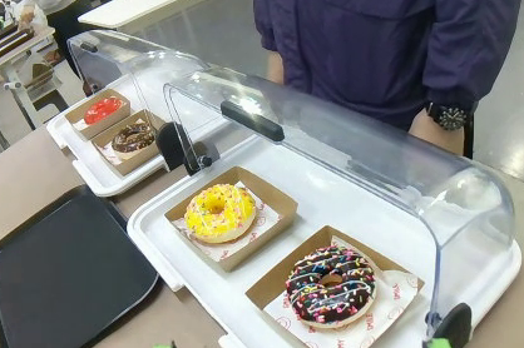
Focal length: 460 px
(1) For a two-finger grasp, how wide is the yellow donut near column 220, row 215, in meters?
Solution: It's about 0.088 meters across.
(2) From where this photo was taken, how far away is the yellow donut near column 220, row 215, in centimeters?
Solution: Estimated at 56.4 centimeters.
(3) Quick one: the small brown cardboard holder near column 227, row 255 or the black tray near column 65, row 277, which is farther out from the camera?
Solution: I think the black tray.
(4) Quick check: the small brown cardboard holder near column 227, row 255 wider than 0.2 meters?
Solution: No
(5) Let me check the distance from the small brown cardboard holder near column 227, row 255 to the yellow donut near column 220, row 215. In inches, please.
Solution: Estimated: 2.3 inches.
